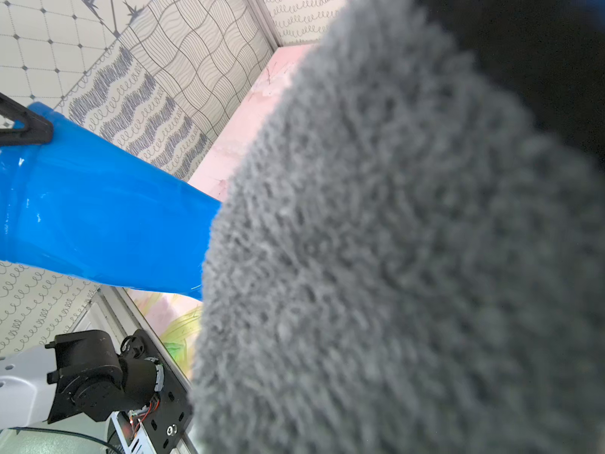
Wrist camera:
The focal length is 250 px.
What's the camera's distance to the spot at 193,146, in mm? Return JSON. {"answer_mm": 645}
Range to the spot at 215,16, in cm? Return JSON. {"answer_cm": 57.9}
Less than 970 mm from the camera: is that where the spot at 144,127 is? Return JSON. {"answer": true}
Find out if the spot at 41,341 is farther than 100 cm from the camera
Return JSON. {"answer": false}
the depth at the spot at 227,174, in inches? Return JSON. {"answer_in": 22.4}
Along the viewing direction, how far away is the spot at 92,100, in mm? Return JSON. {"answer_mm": 459}
